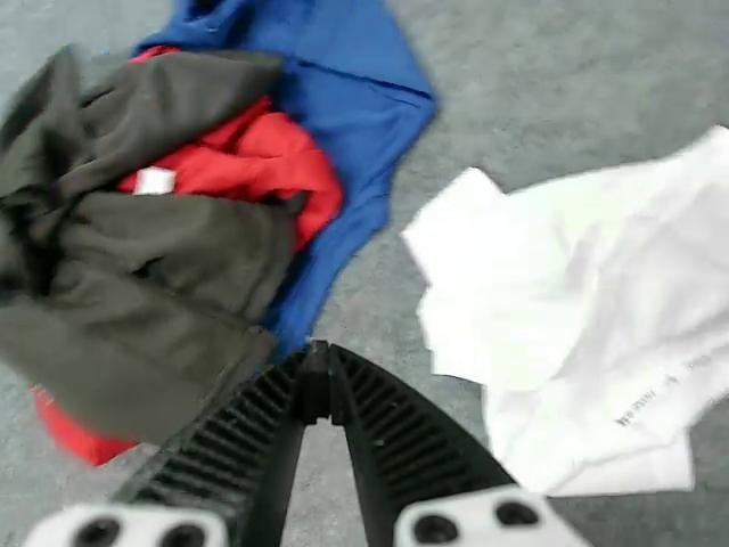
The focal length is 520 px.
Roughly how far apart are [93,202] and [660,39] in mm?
317

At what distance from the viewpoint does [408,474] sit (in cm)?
8.5

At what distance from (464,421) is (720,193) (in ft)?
0.597

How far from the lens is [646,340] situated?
275 mm

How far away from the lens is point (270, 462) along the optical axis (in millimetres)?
91

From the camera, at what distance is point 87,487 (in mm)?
340

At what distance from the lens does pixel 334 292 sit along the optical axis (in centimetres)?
31.1

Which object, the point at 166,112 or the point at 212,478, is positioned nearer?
the point at 212,478

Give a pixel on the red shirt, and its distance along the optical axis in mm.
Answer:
(251, 171), 286 mm

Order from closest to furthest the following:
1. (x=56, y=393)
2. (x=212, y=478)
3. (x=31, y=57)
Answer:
1. (x=212, y=478)
2. (x=56, y=393)
3. (x=31, y=57)

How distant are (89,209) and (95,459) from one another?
0.143 meters

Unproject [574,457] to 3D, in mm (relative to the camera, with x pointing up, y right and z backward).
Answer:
(-101, 119, -279)

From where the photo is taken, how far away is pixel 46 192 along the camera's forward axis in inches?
10.49

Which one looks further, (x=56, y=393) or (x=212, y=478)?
(x=56, y=393)

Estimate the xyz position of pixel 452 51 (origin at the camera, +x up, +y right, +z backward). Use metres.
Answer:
(0.128, 0.059, -0.307)

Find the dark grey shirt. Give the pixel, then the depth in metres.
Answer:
[138, 308], 0.277 metres

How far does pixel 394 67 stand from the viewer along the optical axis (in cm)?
30.3

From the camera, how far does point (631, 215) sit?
0.280 m

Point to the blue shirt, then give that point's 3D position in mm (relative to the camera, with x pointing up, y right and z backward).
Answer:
(330, 80), at (115, -13, -317)
